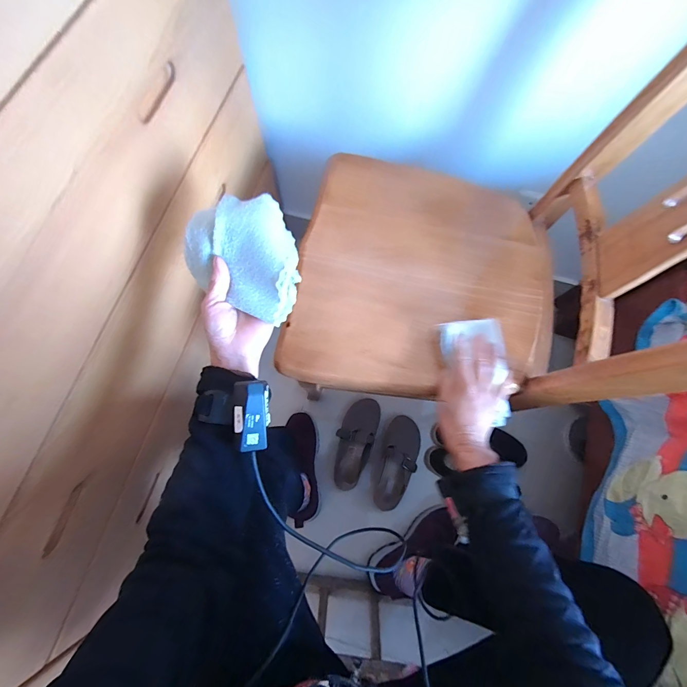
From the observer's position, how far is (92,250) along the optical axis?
0.35m

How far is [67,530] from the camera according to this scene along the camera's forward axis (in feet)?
1.42

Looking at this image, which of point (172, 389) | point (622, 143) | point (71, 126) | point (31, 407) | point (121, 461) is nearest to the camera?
point (71, 126)

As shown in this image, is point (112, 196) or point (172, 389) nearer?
point (112, 196)

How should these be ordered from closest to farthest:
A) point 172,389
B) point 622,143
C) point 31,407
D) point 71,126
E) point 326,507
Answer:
point 71,126, point 31,407, point 622,143, point 172,389, point 326,507

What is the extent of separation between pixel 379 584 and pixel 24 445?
2.122ft

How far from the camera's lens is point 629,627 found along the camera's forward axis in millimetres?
417

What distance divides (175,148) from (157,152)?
3.6 cm

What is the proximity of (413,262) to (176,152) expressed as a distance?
37.1 cm

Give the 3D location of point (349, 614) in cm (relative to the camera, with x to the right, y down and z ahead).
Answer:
(1.2, 56.8, 68.2)

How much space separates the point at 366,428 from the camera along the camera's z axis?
78.5 cm

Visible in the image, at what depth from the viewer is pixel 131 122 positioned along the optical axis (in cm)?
36.6

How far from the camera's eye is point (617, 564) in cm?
49.7

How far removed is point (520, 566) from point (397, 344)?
281mm

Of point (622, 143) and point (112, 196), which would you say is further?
point (622, 143)

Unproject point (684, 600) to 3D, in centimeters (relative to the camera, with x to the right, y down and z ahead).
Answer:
(43.0, 32.4, 41.1)

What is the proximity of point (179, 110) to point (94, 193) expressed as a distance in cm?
18.0

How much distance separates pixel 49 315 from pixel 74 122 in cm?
18.5

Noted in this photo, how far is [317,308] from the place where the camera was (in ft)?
1.58

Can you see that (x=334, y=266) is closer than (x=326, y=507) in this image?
Yes

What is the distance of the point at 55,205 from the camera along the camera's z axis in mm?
307

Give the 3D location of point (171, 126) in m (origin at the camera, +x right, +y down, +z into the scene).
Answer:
(-0.224, -0.282, 0.424)

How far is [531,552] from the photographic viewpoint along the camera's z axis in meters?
0.31
